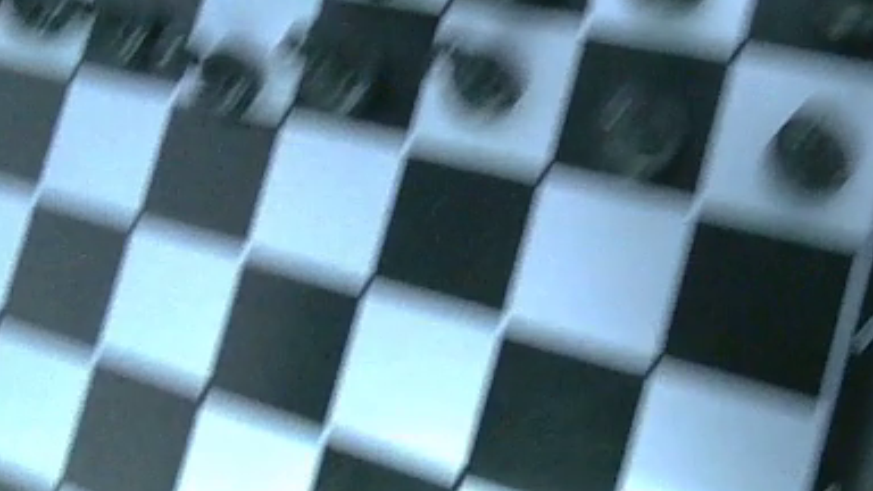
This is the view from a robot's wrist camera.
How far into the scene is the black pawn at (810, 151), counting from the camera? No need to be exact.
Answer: 17 centimeters or so.
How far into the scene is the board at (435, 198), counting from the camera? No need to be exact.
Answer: 19 centimeters or so.
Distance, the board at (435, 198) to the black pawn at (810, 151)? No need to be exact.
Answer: Somewhere around 8 centimeters.
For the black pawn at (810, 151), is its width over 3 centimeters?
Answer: No
